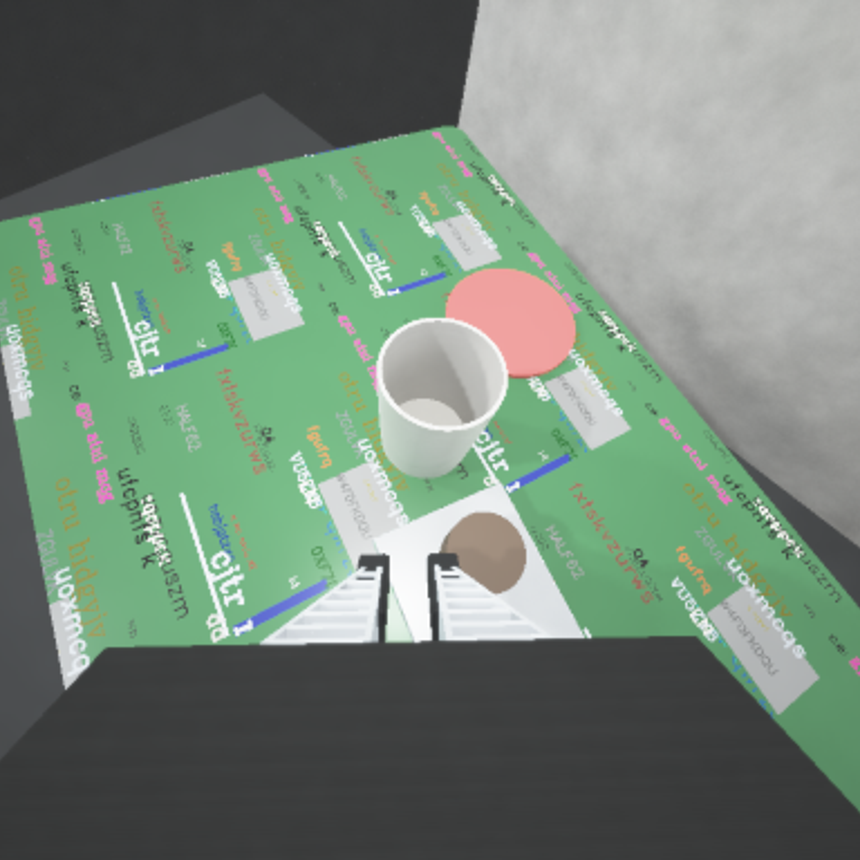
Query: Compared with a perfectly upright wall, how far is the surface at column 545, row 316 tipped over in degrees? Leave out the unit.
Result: 90
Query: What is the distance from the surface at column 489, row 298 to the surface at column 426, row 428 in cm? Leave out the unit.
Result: 16.2
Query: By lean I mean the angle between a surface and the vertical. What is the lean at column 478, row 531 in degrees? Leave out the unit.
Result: 90
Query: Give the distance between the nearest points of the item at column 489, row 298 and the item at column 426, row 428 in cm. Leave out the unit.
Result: 3.8
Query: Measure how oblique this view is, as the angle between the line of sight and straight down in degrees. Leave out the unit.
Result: 25
